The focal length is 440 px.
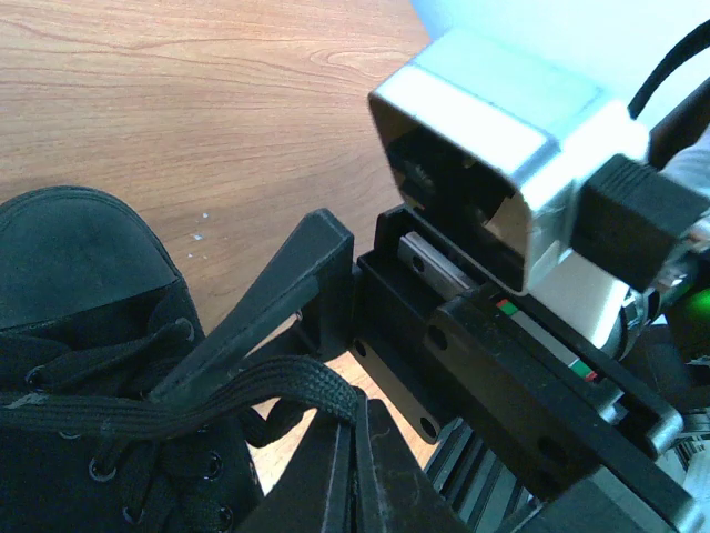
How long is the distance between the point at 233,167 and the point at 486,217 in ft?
0.72

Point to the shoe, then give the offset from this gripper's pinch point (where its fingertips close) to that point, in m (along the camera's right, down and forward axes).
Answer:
(78, 257), offset (-0.098, -0.039, 0.059)

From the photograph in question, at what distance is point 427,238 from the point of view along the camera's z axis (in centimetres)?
14.4

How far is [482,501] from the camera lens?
0.32 meters

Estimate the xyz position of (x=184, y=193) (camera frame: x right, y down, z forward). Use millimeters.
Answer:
(-92, -42, 240)

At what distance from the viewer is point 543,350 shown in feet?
0.36

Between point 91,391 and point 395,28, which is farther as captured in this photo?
point 395,28

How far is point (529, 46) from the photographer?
2.034 ft

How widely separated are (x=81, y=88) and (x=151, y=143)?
0.04 m

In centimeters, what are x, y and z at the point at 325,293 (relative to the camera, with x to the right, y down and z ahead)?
(-0.8, 0.8, 14.3)

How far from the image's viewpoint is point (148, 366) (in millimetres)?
143

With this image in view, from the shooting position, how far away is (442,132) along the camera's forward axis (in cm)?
7.6

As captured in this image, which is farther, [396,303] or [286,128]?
[286,128]

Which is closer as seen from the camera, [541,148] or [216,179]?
[541,148]

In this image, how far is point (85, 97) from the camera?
22.0cm

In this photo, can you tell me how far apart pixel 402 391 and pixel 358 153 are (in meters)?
0.27

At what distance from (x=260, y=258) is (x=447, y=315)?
0.542 feet

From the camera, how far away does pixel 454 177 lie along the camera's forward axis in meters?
0.08

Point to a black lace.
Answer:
(239, 383)
